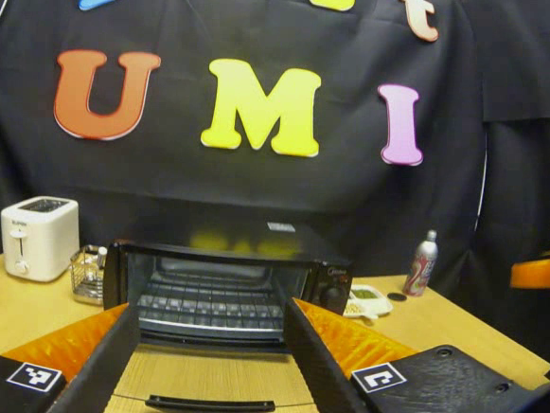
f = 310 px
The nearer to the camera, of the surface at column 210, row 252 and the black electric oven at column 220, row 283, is the surface at column 210, row 252.
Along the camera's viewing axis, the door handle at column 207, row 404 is 0.31 m out.
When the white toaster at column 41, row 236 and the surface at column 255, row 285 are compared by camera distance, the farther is the surface at column 255, row 285.
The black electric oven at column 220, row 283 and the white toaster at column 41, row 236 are 0.37 m apart.
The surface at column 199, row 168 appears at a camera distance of 0.84 m.
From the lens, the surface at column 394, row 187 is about 0.99 m away.
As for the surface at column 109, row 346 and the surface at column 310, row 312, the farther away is the surface at column 310, row 312.
